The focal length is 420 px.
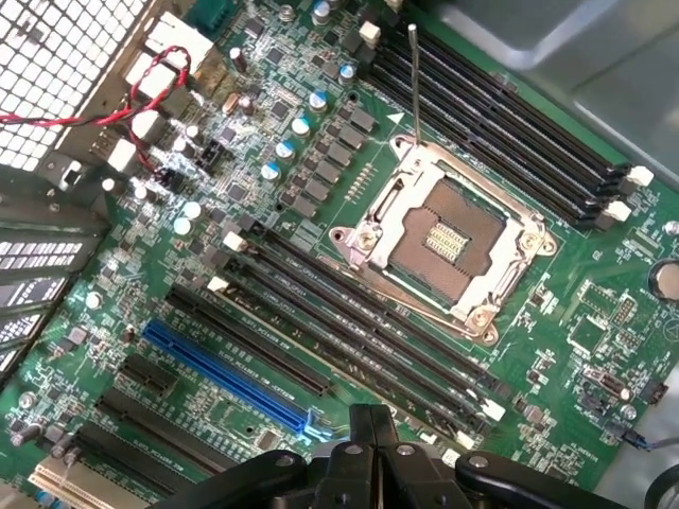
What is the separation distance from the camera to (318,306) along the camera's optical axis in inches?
8.35

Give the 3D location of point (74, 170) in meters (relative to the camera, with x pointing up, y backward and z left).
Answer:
(0.038, -0.177, 0.113)

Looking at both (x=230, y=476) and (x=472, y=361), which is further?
(x=472, y=361)

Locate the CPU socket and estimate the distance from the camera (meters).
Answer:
(446,239), 0.215 meters

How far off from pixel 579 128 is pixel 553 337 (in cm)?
11.1

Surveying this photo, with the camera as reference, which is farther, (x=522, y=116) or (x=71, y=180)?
(x=522, y=116)

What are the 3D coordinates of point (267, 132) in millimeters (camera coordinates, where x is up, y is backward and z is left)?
(64, -208, 35)

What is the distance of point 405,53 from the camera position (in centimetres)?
20.5

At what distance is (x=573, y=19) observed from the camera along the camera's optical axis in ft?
0.56

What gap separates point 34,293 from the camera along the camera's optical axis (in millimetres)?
182

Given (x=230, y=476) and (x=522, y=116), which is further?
(x=522, y=116)

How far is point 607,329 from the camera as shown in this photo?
221 millimetres

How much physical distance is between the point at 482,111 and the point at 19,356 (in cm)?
26.0

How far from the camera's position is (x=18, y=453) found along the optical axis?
0.674 ft

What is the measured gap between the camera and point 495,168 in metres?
0.21

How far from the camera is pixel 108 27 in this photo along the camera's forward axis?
15.6 cm

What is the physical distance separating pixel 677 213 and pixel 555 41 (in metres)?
0.12

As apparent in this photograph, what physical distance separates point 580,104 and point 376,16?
0.367 ft
